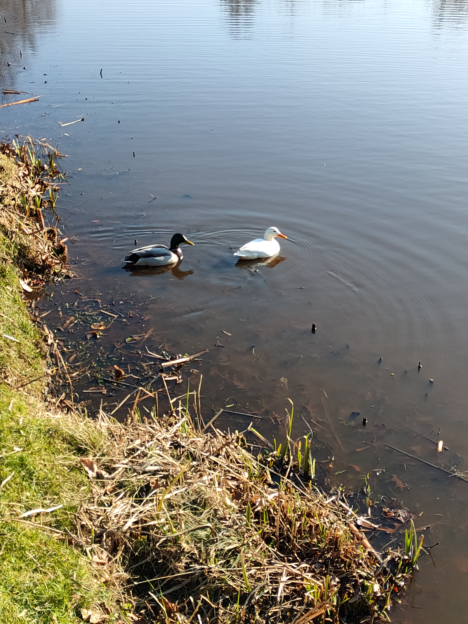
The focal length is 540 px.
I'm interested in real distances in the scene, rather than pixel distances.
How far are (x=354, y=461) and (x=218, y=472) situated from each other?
71.3 inches

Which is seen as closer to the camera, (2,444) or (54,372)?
(2,444)

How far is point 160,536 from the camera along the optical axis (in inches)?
143

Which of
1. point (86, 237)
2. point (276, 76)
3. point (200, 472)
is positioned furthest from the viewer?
point (276, 76)

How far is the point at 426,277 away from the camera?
28.4 feet

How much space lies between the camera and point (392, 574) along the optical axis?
4.30m

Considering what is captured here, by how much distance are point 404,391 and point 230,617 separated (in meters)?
3.65

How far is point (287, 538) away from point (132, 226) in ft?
24.3

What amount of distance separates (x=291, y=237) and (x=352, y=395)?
4506mm

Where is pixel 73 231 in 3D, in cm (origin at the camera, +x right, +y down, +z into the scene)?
(-298, -149, 996)

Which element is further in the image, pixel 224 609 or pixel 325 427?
pixel 325 427

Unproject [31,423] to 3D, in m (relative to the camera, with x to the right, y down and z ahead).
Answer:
(-1.57, 0.86, 4.16)

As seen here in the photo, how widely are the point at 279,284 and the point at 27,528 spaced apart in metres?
6.02

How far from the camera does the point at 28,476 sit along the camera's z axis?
368 centimetres

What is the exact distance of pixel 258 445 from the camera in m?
5.45

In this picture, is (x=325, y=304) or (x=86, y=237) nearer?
(x=325, y=304)

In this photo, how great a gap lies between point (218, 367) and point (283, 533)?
2.79m

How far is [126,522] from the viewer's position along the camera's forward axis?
365 cm

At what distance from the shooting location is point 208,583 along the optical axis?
141 inches

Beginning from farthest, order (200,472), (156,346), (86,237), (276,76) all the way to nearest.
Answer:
(276,76)
(86,237)
(156,346)
(200,472)

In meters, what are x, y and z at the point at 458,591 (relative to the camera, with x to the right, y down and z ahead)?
(1.79, 2.21, 4.27)

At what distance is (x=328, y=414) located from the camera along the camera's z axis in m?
6.00

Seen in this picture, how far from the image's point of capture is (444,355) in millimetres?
6922
